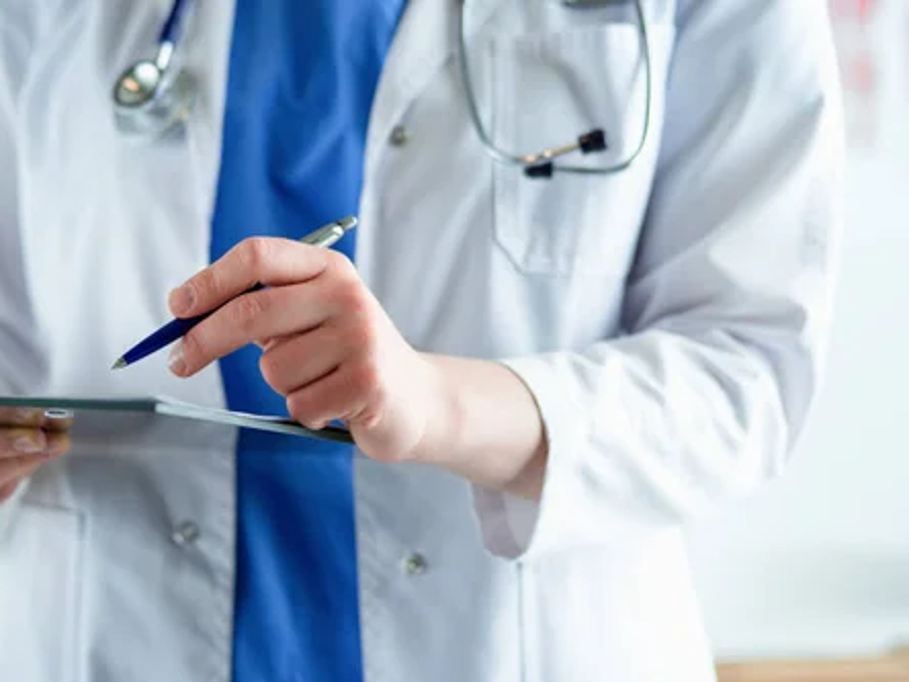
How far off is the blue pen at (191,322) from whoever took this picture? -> Depth: 78.9cm.
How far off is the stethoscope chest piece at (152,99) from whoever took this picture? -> Depth: 102.8cm.
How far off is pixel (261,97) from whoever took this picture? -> Depth: 102.8cm.
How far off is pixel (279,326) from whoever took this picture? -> Depth: 78.1cm.
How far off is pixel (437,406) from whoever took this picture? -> Depth: 85.5cm.
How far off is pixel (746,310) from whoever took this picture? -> Depth: 95.0cm.
